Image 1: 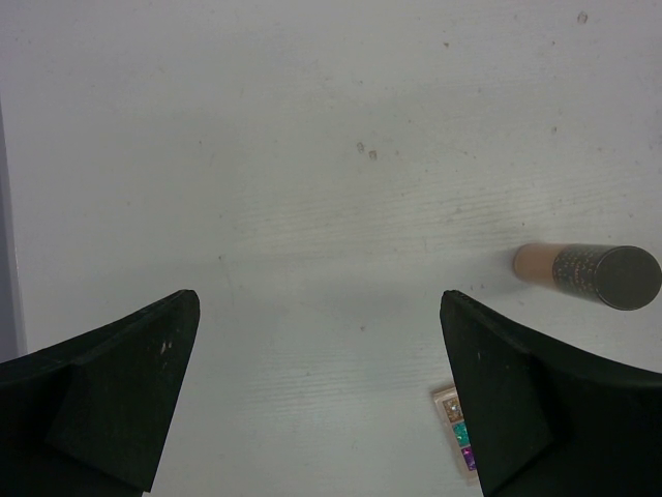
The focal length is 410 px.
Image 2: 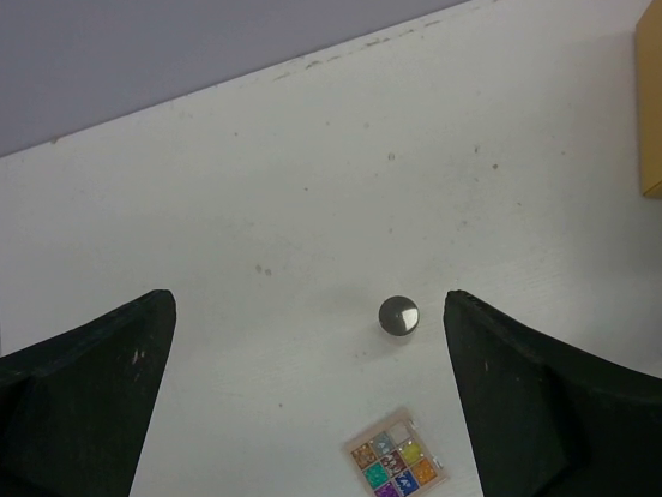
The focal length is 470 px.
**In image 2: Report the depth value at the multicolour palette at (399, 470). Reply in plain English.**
The camera sees the multicolour palette at (399, 470) at a depth of 0.423 metres.

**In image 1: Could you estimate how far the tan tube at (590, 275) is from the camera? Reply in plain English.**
The distance between the camera and the tan tube at (590, 275) comes out to 0.187 metres.

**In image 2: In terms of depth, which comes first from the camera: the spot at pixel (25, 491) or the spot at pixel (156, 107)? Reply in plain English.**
In the comparison between the spot at pixel (25, 491) and the spot at pixel (156, 107), the closer to the camera is the spot at pixel (25, 491).

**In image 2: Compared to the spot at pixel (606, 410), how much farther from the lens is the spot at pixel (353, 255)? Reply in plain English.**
From the camera, the spot at pixel (353, 255) is more distant than the spot at pixel (606, 410) by 0.417 metres.

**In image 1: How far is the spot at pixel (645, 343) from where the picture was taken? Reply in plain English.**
The spot at pixel (645, 343) is at a depth of 0.289 metres.

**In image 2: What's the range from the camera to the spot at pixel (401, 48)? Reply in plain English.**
As far as I can tell, the spot at pixel (401, 48) is 0.538 metres from the camera.

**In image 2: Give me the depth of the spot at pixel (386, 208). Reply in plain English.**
The spot at pixel (386, 208) has a depth from the camera of 0.490 metres.

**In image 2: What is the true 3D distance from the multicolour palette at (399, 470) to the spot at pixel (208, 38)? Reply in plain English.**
From the multicolour palette at (399, 470) to the spot at pixel (208, 38) it is 0.466 metres.

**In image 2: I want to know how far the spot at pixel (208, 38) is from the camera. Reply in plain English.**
Relative to the camera, the spot at pixel (208, 38) sits at a depth of 0.488 metres.

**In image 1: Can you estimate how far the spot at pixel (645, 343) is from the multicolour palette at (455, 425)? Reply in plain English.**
The multicolour palette at (455, 425) and the spot at pixel (645, 343) are 0.150 metres apart.

